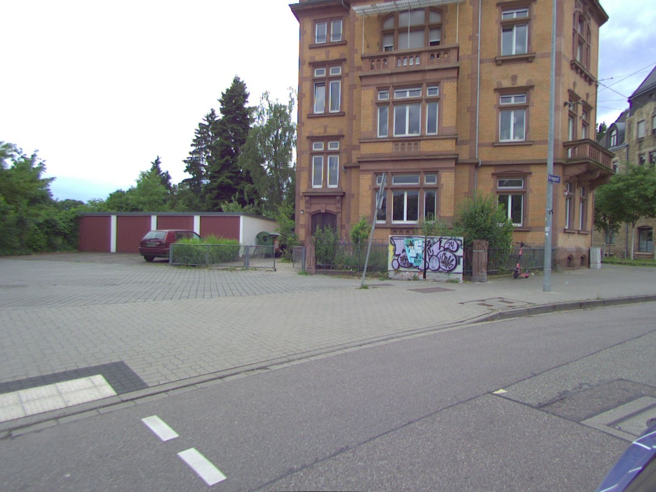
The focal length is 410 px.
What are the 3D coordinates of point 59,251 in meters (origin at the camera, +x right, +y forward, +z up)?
(-15.55, 23.21, -0.32)

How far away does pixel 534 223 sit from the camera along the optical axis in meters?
18.2

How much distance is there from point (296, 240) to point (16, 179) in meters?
19.9

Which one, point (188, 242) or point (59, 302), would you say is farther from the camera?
point (188, 242)

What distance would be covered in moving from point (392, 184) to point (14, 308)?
1444cm

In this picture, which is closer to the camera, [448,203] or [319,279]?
[319,279]

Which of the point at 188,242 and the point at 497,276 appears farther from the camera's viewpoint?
the point at 188,242

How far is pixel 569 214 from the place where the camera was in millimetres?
19602

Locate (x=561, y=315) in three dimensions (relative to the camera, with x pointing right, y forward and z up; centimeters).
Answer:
(490, 868, -140)

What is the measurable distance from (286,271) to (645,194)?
91.0 ft

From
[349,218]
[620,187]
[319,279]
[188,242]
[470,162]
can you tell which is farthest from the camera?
[620,187]

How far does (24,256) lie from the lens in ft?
67.1

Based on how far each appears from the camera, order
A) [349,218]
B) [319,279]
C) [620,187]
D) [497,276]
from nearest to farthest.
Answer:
[319,279] → [497,276] → [349,218] → [620,187]

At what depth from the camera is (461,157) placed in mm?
18224

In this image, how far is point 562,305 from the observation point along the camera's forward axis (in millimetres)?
9394

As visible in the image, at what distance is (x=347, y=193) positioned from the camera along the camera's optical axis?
1982 cm

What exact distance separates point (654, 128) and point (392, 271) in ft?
143

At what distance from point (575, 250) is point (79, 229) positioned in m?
27.4

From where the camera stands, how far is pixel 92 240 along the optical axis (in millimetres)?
24414

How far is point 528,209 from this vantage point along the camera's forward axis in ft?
59.8

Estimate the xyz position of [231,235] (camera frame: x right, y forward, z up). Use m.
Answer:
(-5.25, 21.93, 0.57)

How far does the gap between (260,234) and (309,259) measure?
900cm

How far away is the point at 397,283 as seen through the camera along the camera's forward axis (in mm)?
12281
